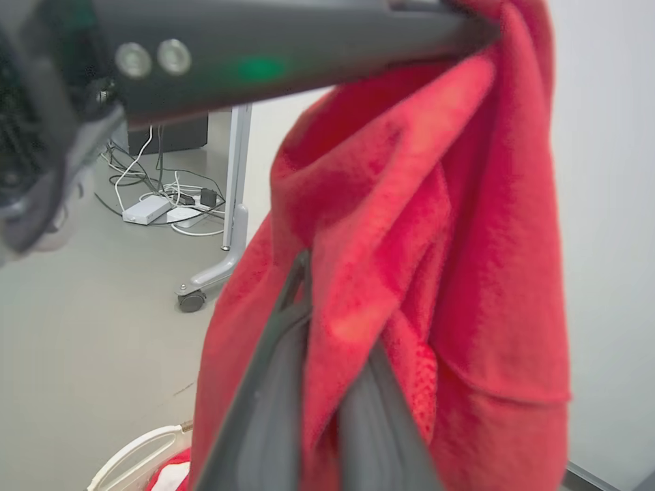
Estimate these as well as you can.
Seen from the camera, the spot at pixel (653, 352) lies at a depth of 47 cm.
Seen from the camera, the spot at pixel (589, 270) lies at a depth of 48 cm.
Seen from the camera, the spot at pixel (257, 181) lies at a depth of 81 cm.
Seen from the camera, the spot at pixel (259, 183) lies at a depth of 81 cm.
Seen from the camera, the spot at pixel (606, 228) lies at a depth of 46 cm.
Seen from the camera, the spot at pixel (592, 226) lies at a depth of 47 cm.
